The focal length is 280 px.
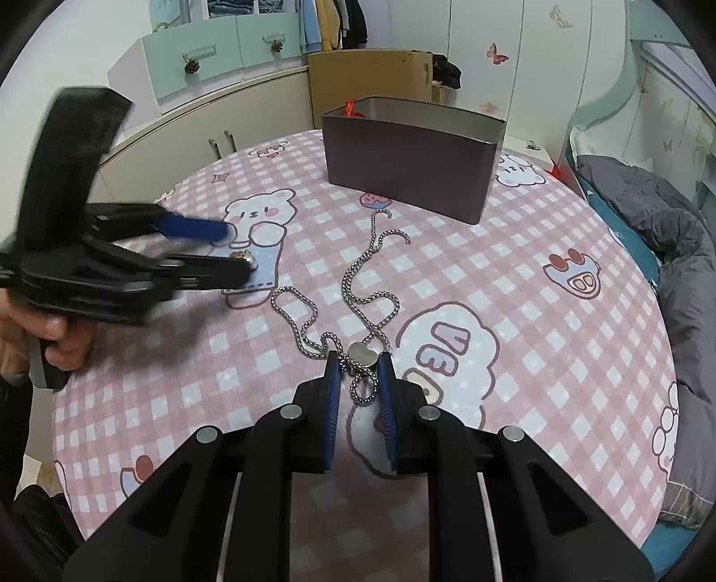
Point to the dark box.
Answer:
(410,159)

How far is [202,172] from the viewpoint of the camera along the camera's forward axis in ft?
0.986

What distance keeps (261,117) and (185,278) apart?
3.123 feet

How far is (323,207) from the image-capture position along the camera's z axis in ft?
0.714

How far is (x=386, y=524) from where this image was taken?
0.082 m

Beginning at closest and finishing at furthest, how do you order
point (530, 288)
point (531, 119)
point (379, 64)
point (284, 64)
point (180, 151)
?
point (530, 288)
point (180, 151)
point (379, 64)
point (284, 64)
point (531, 119)

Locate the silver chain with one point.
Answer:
[347, 286]

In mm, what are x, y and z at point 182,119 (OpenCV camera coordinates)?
(-482, -477, 540)

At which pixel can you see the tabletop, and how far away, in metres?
(560, 340), 0.129 metres

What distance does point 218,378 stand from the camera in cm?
12.7

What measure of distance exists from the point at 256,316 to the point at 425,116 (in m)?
0.240

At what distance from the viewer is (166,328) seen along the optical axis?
0.485 feet

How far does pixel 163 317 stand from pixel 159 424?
0.075 metres

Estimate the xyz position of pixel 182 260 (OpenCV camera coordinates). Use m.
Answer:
(-0.088, -0.016, 0.119)

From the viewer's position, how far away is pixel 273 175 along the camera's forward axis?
0.265 metres

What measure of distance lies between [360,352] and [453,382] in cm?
4.8

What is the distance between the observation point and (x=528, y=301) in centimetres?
14.8

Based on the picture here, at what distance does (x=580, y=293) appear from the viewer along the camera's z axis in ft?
0.491

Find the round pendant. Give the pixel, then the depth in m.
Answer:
(363, 356), 0.131 m

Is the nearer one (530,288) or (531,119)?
(530,288)
